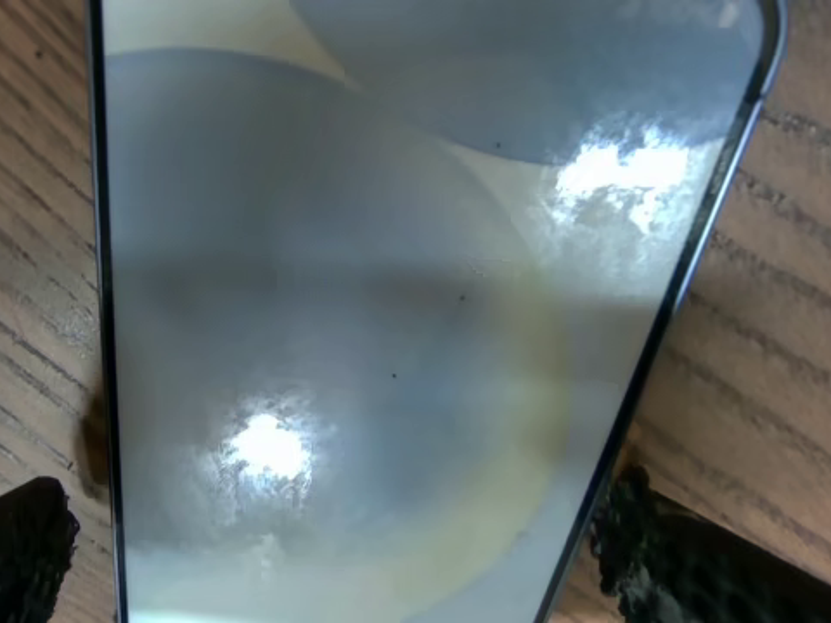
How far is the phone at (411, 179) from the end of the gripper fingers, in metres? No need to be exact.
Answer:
About 0.06 m
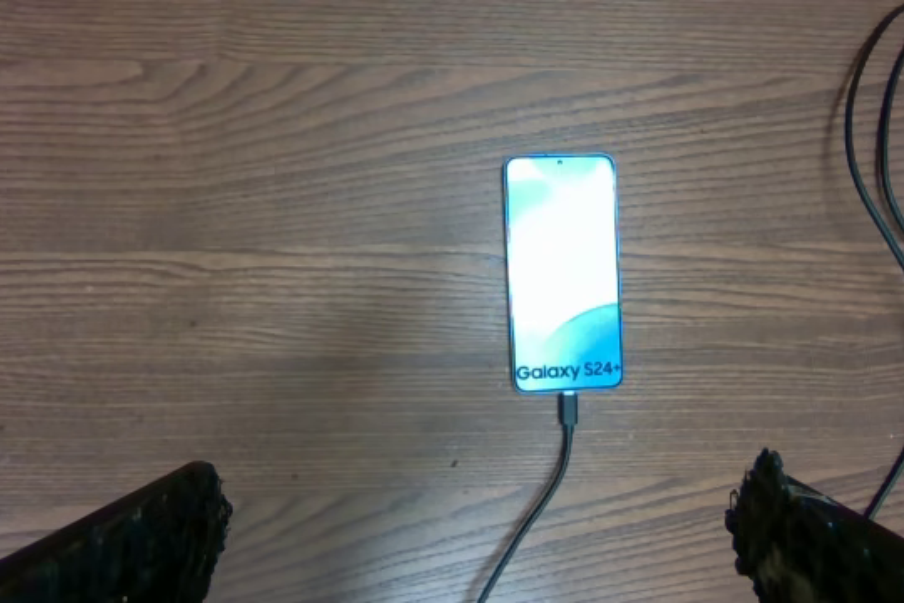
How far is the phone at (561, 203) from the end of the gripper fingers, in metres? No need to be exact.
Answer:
About 0.29 m
